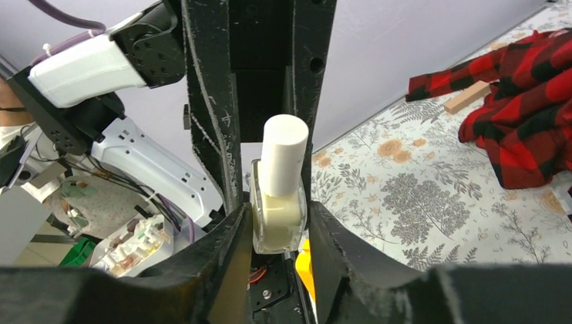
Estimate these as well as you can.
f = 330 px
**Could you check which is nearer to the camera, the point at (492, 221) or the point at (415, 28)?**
point at (492, 221)

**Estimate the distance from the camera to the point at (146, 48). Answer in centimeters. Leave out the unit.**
28.2

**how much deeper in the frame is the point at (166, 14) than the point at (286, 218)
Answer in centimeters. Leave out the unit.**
14.4

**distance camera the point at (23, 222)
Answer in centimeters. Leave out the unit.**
214.1

